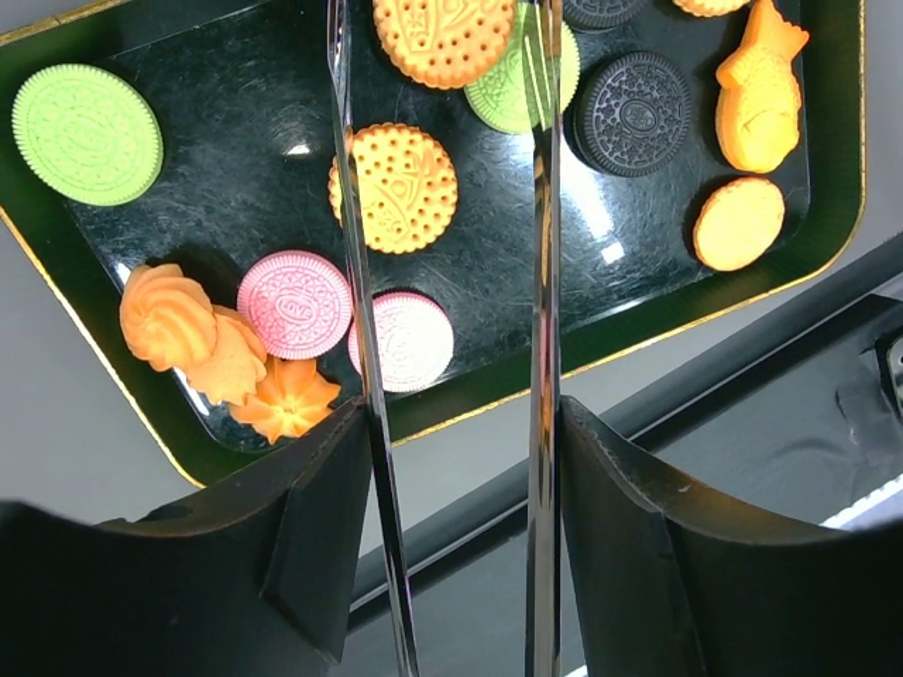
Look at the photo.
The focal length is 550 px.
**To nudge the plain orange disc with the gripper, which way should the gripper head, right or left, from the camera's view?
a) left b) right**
b)

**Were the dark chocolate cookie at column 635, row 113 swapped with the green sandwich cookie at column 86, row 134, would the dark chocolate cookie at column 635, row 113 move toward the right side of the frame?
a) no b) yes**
a)

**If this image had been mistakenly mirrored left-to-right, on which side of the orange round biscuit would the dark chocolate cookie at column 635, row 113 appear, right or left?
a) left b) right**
a)

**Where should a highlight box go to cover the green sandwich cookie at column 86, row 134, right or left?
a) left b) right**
a)

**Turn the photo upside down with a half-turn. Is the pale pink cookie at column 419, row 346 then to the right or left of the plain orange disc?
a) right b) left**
a)

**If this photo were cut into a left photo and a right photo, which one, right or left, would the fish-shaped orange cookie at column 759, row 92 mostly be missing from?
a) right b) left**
b)

